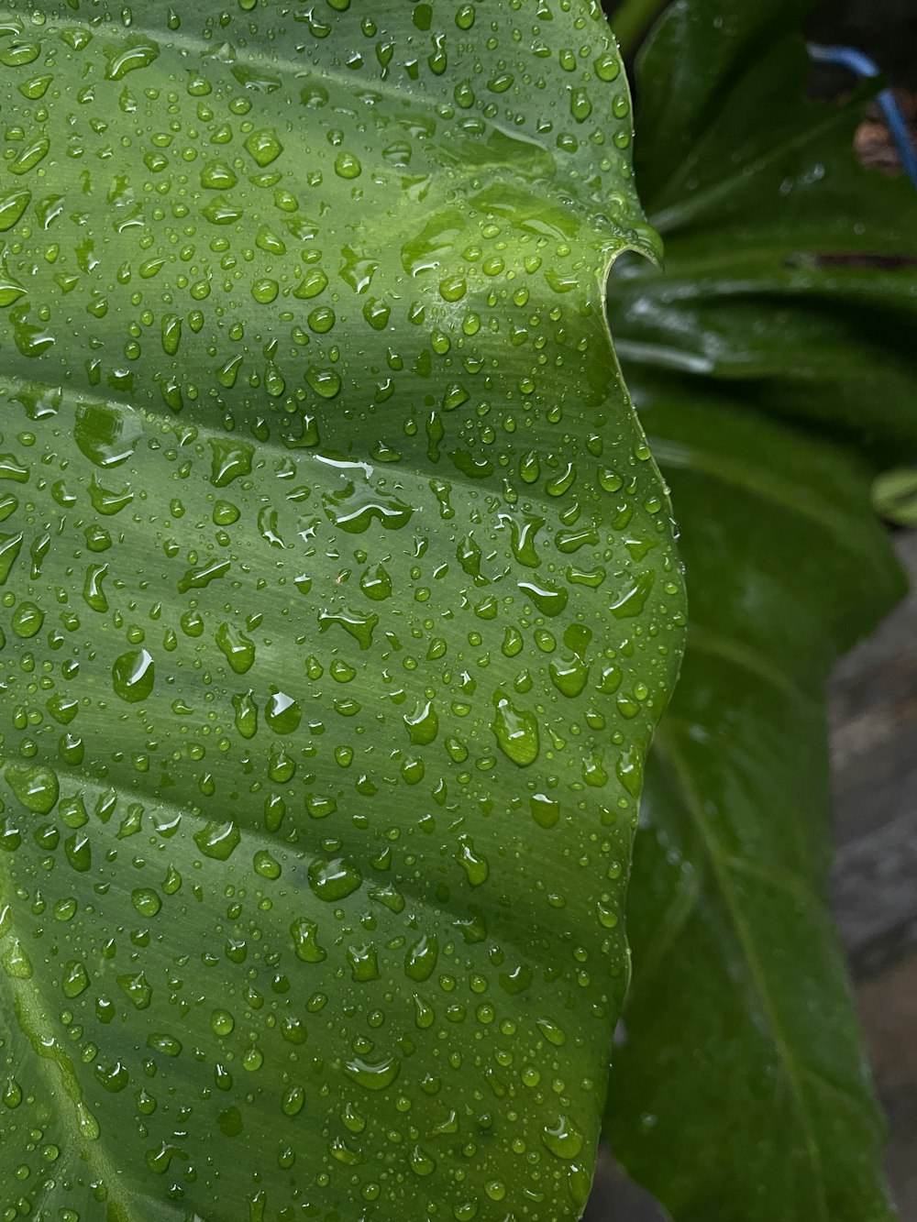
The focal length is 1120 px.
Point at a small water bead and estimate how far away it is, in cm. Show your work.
Location: (515, 731)
Edge pixels: (498, 689), (530, 763)
Apparent span = sqrt((530 - 498)**2 + (763 - 689)**2) = 81 px
Real span ~ 1.1 cm
Depth = focal length * real span / apparent span = 1120 * 1.1 / 81 = 15.2 cm
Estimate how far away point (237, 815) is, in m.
0.152
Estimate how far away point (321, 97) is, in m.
0.167
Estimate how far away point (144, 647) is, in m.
0.153
